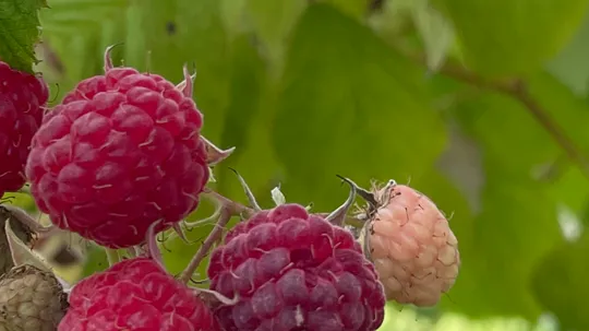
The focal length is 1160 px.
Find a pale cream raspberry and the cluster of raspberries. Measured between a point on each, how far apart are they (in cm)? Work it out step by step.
Pale cream raspberry: pixel (412, 246), depth ≈ 13.3 cm
Cluster of raspberries: pixel (134, 303), depth ≈ 12.2 cm
Gap across the image ≈ 3.1 cm
Depth gap = 13.3 − 12.2 = 1.1 cm
Distance = √(gap across the image² + depth gap²) = √(3.1² + 1.1²) = 3.3 cm
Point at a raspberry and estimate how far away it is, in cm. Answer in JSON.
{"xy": [296, 300], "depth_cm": 12.2}
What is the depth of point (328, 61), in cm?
23.0
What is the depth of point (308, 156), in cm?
22.8
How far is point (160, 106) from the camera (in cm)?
12.5
